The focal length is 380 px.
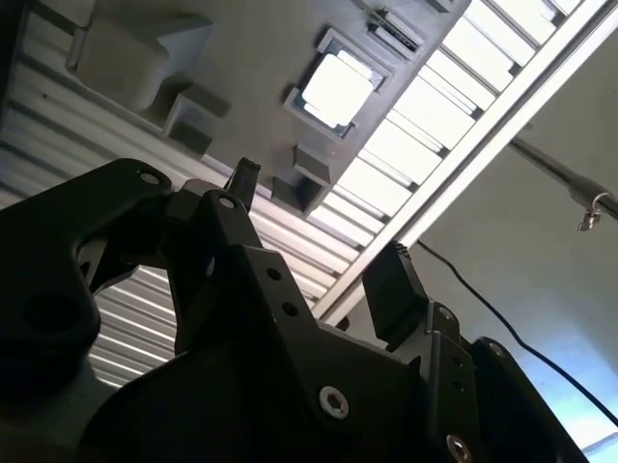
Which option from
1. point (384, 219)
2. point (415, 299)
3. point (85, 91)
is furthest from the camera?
point (384, 219)

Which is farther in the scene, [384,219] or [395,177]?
[384,219]

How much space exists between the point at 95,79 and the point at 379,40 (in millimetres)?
197

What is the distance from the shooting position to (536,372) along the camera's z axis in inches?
70.98

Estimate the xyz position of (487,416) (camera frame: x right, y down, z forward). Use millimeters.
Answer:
(46, 47, 96)

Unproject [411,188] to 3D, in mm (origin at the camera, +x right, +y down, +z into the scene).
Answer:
(94, -38, 347)

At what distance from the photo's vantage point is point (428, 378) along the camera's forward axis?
0.082m

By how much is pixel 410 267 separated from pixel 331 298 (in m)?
0.280

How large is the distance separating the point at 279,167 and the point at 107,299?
24.6 centimetres

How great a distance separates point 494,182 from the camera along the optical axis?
4.143 ft

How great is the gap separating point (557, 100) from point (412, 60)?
112.7 cm

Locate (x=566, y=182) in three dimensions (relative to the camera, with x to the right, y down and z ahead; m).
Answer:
(0.340, -0.063, 0.498)

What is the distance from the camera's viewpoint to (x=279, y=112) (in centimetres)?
30.1

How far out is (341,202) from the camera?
1.158 ft

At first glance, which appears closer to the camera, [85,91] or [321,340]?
[321,340]

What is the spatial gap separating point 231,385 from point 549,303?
182.5 centimetres

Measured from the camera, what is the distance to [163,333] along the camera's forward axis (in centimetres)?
44.0

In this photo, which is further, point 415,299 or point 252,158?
point 252,158

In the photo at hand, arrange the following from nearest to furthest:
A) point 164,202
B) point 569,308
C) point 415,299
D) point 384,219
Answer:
point 164,202 → point 415,299 → point 384,219 → point 569,308

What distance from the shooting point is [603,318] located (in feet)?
5.310

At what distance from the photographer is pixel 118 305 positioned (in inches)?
16.37

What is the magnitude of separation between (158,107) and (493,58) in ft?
0.860

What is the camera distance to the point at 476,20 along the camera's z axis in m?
0.276
